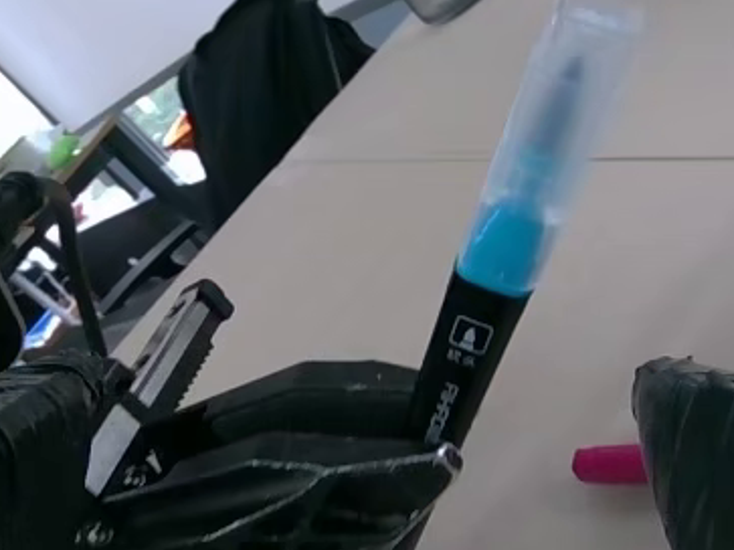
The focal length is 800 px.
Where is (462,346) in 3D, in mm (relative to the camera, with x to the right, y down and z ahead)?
(14, 11, 125)

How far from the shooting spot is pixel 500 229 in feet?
0.40

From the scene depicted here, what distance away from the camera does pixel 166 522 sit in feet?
0.44

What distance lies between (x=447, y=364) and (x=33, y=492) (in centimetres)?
6.9

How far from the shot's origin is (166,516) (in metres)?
0.13

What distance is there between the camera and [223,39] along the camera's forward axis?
1025 mm

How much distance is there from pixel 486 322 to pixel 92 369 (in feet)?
0.19

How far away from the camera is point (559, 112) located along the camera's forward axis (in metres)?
0.12

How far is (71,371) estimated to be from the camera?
92mm

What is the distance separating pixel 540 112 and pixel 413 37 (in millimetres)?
573

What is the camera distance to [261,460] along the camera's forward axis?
13.0 cm

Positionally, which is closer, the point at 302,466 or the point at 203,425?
the point at 302,466

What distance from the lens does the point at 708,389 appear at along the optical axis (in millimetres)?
87

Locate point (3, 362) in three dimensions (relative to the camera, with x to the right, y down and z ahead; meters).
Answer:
(-0.075, 0.018, 0.157)

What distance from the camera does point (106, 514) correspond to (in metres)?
0.14

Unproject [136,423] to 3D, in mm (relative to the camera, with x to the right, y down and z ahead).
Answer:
(-49, 32, 167)

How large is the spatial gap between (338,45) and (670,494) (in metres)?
0.91

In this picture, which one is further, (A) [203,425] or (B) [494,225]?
(A) [203,425]

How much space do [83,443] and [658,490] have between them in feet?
0.22
